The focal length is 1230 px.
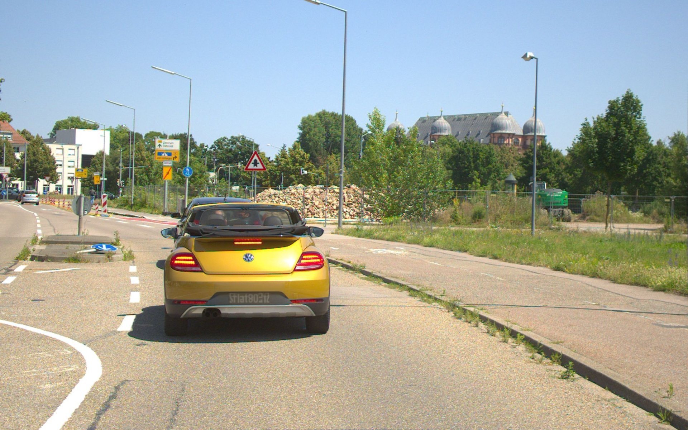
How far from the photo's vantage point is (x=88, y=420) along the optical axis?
8440 millimetres

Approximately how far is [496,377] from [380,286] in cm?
1036

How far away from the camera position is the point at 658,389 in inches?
374

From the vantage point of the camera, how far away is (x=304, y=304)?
12213mm

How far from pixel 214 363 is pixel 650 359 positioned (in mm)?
4070

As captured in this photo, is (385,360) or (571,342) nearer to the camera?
(385,360)

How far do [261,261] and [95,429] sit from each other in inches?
169

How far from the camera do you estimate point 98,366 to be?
36.5 feet

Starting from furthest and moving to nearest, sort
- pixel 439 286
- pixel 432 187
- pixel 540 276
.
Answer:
pixel 432 187 > pixel 540 276 > pixel 439 286

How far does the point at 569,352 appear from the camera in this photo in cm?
1175

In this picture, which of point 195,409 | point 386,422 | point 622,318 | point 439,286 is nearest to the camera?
point 386,422

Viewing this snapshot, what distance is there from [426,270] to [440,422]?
15.9 metres

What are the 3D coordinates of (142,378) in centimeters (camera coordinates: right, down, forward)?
(-170, 142, 1044)

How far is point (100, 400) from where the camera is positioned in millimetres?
9473

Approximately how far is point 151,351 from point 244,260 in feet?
4.22

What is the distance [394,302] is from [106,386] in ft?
27.6

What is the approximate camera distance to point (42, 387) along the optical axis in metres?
9.89

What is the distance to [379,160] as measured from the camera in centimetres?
6907

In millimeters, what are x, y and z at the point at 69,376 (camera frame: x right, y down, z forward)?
(-2334, 1409, 10532)

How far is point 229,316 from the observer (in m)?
12.2

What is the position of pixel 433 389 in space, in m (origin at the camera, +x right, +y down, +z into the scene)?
(0.73, 1.43, 9.88)

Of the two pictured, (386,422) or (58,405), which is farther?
(58,405)

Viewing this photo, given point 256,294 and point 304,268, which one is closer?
point 256,294
